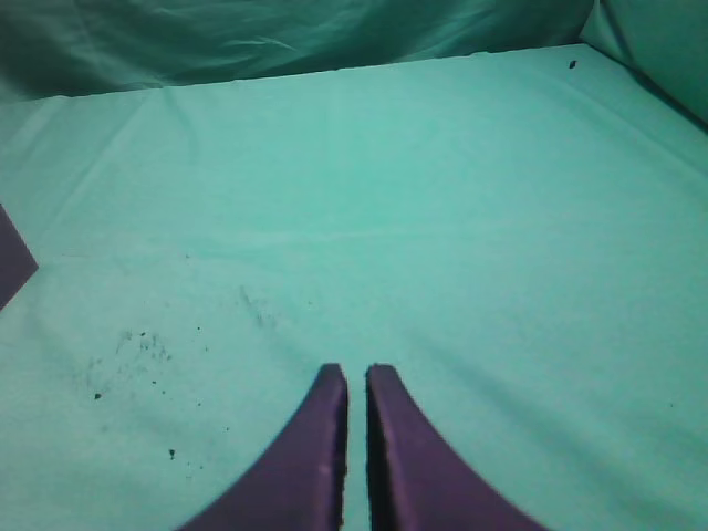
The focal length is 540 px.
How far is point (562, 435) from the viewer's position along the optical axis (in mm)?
243

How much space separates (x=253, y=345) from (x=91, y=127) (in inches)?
16.36

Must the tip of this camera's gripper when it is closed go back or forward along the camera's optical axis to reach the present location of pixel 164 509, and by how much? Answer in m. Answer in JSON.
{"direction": "forward", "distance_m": 0.119}

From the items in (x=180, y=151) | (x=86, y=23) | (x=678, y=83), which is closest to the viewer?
(x=678, y=83)

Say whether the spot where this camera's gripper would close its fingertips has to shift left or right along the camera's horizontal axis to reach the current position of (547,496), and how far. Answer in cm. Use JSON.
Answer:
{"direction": "right", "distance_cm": 7.9}

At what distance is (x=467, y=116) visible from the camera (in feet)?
1.65

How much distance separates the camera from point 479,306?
1.022 feet

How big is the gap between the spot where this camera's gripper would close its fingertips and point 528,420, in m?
0.16

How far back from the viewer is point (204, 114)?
58.9 centimetres

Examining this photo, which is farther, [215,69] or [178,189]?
[215,69]

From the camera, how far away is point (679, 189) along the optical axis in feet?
1.22

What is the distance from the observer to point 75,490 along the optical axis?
25.2 cm

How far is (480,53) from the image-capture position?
62.3cm

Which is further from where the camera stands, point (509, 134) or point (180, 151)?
point (180, 151)

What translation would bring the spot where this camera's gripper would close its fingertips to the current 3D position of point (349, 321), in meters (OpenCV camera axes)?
(-0.003, 0.019, 0.195)

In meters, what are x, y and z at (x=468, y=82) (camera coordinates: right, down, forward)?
(0.115, -0.168, 0.561)

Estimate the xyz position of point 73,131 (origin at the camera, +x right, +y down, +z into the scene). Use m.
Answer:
(-0.311, -0.126, 0.602)

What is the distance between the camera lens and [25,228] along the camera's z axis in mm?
448

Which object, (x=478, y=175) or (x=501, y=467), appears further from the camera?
(x=478, y=175)

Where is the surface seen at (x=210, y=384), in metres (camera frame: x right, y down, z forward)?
(-0.078, 0.075, 0.293)

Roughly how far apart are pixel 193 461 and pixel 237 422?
26 mm

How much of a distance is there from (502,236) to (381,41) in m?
0.37

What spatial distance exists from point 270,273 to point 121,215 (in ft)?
0.54

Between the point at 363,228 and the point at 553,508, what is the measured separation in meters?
0.22

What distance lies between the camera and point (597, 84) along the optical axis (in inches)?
20.38

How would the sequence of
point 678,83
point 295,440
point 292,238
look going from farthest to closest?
1. point 678,83
2. point 292,238
3. point 295,440

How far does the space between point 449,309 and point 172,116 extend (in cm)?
42.0
